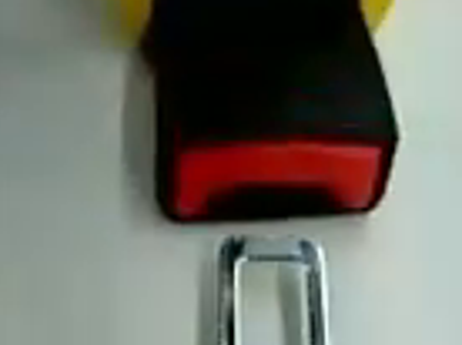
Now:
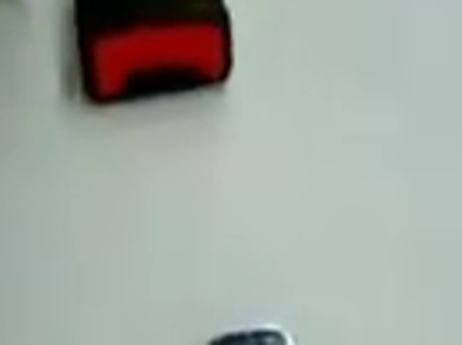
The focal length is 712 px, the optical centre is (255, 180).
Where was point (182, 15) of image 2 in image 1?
[324, 128]
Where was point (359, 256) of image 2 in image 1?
out of view
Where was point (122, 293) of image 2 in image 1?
out of view
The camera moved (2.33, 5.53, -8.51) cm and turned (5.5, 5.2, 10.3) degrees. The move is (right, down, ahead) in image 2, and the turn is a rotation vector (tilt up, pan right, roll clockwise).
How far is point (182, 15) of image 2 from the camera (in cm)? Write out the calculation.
In image 1: (324, 128)
Lens distortion: small
Corrected for the turn = (324, 128) rotated by (-5.5, -5.2, -10.3) degrees = (255, 191)
Parallax in y = 191 − 15 = 176 px
Pixels from centre = 191 − 180 = 11 px
Depth = (focal length × move down − pixels from centre × move ahead) ÷ parallax = (712 × 5.53 − 11 × (-8.51)) ÷ 176 = (3937.36 − (-93.61)) ÷ 176 = 4030.97 ÷ 176 = 22.9 cm
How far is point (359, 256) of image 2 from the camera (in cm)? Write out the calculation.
In image 1: out of view, so can't triangulate
Depth ≈ 21.0 cm
